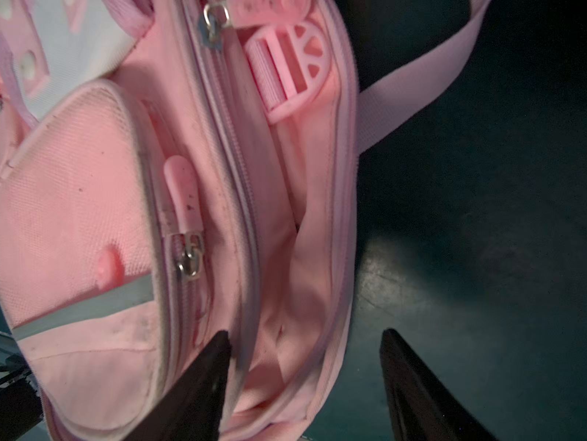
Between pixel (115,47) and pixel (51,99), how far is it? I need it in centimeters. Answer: The distance is about 5.6cm.
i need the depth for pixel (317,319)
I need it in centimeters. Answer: I'd estimate 10.9cm.
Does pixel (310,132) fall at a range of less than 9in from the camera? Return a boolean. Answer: True
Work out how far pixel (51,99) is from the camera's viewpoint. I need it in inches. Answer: About 5.1in.
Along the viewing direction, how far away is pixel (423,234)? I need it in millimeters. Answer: Estimated at 124mm.
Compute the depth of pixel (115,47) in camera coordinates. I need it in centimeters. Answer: It's roughly 10.6cm from the lens.
